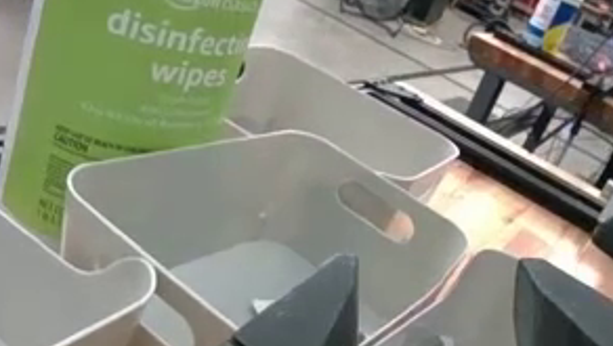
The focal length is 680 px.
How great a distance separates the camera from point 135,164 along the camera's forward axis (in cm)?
33.5

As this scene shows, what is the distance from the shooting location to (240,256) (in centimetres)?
43.5

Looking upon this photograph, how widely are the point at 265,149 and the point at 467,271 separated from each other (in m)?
0.14

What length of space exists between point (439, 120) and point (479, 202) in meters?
0.19

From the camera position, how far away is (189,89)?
344 millimetres

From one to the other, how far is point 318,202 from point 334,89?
163 mm

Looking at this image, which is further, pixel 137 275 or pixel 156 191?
pixel 156 191

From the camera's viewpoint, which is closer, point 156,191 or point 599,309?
point 599,309

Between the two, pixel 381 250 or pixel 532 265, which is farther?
pixel 381 250

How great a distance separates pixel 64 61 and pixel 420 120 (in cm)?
54.3

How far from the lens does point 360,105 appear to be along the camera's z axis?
571mm

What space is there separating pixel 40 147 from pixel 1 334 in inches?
3.61

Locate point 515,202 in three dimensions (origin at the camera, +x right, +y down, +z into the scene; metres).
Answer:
(0.228, 0.032, 0.722)

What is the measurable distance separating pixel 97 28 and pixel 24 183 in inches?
3.81

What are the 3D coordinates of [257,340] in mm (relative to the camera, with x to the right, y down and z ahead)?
(-5, 19, 76)

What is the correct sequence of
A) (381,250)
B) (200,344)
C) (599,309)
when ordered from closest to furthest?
(599,309), (200,344), (381,250)

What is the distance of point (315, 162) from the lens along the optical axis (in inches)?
17.41

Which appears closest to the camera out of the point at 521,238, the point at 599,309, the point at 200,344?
the point at 599,309

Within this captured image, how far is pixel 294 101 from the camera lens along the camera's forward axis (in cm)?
60.1

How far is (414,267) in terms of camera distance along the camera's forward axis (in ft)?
1.35

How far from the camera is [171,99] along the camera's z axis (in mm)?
342

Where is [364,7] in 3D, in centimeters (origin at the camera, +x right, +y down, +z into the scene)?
(43.5, -121.4, 498.1)

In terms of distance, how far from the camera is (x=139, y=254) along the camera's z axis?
0.27m
